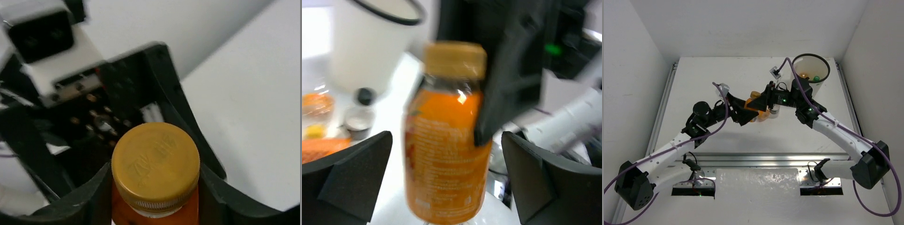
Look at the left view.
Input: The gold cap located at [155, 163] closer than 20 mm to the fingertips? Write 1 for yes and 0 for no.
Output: 0
